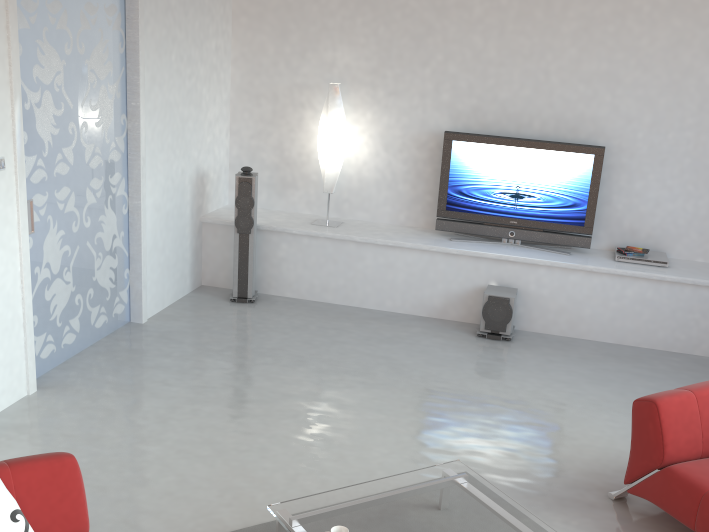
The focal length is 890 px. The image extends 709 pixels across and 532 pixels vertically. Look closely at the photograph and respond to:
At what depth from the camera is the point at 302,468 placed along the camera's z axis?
498 centimetres

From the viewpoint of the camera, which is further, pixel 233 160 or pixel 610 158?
pixel 233 160

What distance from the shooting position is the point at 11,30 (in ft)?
16.8

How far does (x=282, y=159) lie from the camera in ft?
27.5

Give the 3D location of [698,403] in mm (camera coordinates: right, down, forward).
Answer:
(1806, 721, 4585)

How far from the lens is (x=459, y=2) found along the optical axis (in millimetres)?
7630

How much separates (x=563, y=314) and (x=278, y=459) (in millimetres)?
3305

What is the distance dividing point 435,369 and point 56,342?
8.85 feet

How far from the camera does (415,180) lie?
26.5 feet

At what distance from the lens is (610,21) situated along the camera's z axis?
7354mm

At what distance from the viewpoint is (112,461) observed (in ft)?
16.2

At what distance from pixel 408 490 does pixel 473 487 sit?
33 cm

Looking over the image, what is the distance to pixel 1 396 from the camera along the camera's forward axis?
5.44 m

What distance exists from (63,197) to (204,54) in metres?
2.25

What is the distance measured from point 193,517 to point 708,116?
17.6 feet

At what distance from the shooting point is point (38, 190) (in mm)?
5736

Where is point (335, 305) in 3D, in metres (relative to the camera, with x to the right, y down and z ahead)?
(-0.17, 0.35, 7.90)

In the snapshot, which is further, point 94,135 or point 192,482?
point 94,135

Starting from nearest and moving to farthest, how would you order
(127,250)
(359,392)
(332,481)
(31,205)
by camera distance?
(332,481) → (31,205) → (359,392) → (127,250)

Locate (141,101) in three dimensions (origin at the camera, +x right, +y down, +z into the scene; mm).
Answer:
(-1576, -1215, 6679)

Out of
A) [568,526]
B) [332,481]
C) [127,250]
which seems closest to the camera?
[568,526]

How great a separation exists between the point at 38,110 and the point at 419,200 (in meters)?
3.59

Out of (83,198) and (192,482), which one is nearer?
(192,482)
